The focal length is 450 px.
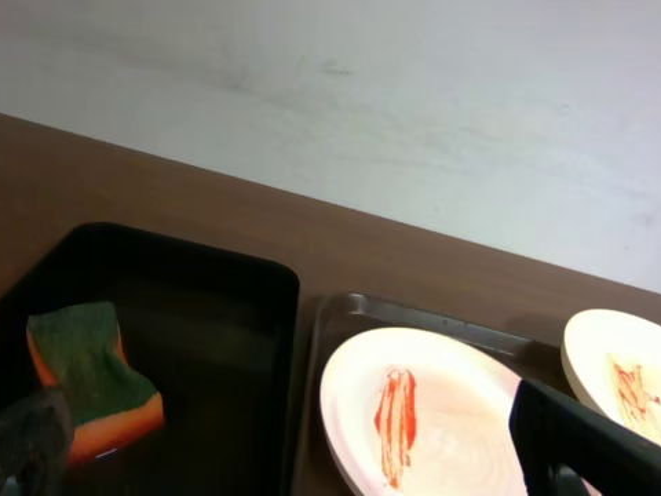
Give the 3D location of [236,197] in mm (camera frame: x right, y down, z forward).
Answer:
(-122, -65, 569)

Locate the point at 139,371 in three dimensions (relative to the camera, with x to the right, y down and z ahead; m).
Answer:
(-0.129, 0.083, 0.292)

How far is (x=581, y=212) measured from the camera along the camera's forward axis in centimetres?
62.5

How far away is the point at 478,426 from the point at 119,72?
1.890ft

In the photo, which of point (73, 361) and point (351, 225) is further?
point (351, 225)

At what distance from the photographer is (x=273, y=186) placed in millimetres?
628

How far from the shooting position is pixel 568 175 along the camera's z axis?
23.66 inches

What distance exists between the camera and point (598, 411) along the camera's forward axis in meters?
0.363

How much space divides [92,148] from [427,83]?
0.444 metres

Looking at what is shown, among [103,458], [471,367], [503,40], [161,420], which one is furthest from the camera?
[503,40]

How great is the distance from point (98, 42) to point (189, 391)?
1.600 ft

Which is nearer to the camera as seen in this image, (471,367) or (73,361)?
(73,361)

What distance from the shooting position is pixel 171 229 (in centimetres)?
46.1

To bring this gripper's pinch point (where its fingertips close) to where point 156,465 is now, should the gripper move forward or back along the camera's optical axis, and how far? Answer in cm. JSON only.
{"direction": "forward", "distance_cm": 14.7}

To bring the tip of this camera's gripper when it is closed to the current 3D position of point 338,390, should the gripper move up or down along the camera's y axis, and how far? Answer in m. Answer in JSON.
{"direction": "down", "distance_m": 0.067}

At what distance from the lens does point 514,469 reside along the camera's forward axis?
1.033 ft

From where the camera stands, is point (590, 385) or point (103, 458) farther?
point (590, 385)

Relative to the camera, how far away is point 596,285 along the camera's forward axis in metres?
0.630

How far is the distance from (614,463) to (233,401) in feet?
0.849

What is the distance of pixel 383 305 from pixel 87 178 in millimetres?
371

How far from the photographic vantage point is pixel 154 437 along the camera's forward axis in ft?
0.839

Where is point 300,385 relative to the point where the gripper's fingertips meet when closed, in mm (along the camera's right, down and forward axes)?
(-13, 65, 229)

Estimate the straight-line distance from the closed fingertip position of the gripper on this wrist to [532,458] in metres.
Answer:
0.049

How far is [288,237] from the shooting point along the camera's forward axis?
1.689 ft

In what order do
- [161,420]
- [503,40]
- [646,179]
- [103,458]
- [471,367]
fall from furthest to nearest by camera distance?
[646,179]
[503,40]
[471,367]
[161,420]
[103,458]

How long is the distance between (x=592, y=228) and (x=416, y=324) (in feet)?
1.174

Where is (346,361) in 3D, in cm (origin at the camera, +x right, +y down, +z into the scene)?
(1.1, 8.6, 33.9)
